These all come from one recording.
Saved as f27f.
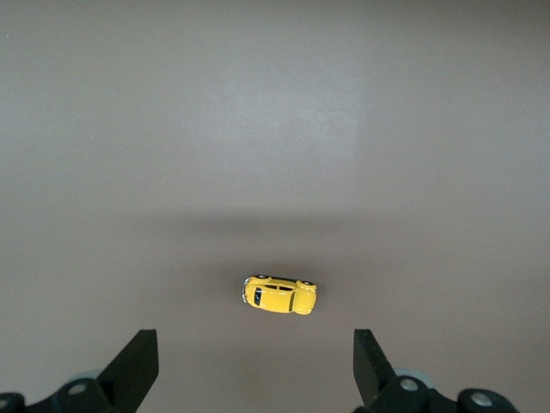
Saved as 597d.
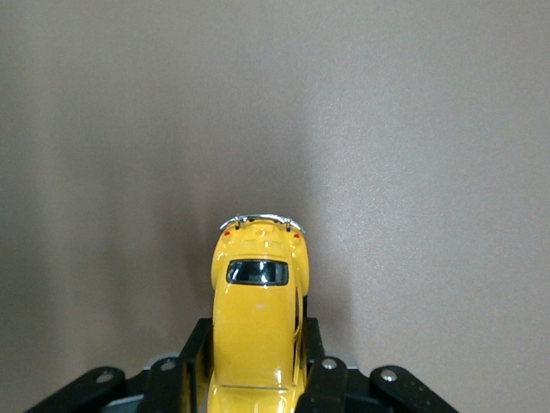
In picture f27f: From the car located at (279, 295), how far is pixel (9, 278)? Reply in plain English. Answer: Around 41.6 cm, point to point.
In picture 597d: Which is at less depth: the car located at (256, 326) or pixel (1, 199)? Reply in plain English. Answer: Looks like the car located at (256, 326).
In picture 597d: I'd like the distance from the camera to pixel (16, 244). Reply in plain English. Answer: Depth: 16.9 cm.
